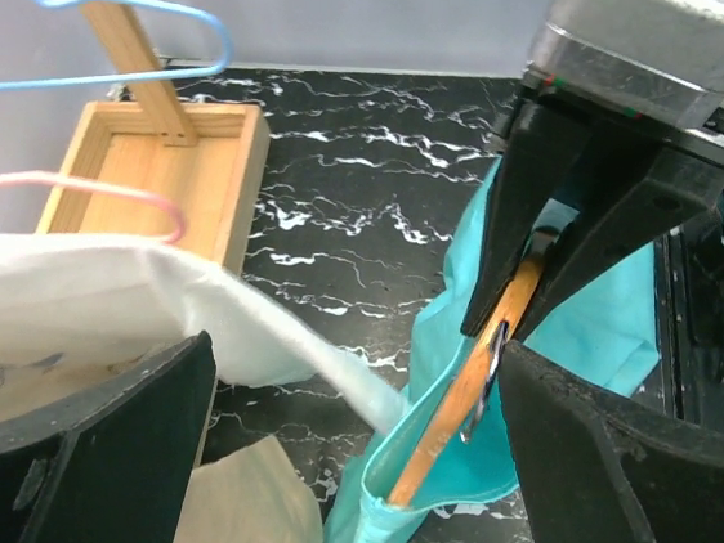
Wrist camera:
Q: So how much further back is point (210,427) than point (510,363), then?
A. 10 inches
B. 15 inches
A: B
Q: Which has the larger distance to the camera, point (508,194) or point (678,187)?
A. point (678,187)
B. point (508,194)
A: B
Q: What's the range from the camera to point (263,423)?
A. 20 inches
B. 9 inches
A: A
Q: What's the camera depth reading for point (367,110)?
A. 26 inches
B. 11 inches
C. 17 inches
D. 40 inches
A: A
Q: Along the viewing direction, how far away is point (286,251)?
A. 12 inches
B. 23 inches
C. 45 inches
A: B
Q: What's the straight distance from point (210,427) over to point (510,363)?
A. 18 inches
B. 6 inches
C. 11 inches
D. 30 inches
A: A
